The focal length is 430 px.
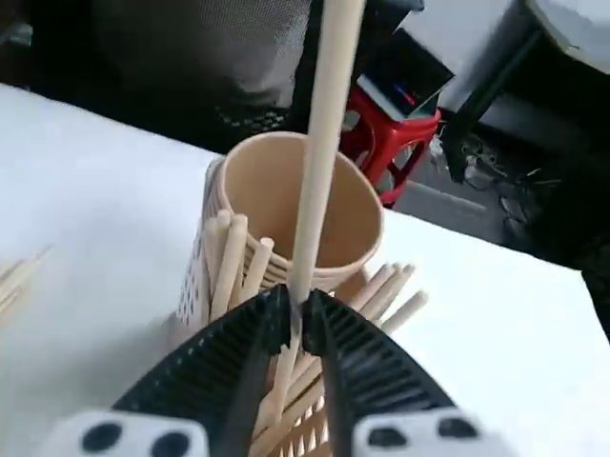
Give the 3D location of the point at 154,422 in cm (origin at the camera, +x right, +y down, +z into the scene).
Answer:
(-2.6, 3.5, 7.7)

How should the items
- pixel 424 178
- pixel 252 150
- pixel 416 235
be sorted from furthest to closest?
pixel 424 178 → pixel 416 235 → pixel 252 150

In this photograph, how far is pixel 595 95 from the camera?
1881mm

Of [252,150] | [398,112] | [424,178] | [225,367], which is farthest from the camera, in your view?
[424,178]

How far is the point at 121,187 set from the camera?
37.0 centimetres

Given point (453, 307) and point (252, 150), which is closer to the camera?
point (252, 150)

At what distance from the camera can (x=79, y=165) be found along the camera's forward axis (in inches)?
14.54

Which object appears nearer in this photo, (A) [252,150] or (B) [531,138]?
(A) [252,150]

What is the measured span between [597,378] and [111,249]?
0.470 meters

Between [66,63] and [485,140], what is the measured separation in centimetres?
195.8

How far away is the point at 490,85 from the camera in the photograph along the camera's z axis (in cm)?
183.7

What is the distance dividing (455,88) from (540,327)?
1821 millimetres

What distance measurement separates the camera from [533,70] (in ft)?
6.084

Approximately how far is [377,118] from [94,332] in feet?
3.632

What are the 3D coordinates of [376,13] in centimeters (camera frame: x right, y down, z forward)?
(8.6, -23.7, 49.3)

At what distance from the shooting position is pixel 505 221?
1.779m

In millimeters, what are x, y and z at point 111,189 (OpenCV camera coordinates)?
(-158, -28, 365)

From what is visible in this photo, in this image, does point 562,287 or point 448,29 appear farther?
point 448,29

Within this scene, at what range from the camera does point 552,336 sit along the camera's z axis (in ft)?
1.454

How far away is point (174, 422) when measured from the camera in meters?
0.078

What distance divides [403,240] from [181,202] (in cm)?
22.9

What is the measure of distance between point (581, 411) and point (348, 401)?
1.390 ft

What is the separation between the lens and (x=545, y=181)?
1.897 meters
